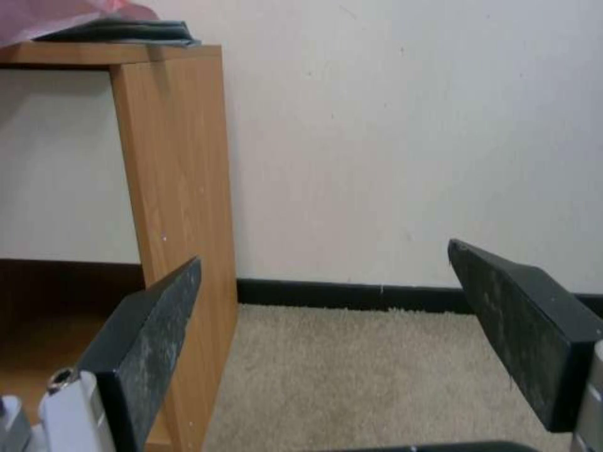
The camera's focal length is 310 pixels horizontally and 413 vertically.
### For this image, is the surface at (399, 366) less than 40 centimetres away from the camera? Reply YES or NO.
NO

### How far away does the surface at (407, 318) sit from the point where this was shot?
75.8 centimetres

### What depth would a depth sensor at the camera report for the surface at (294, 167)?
66.4 centimetres

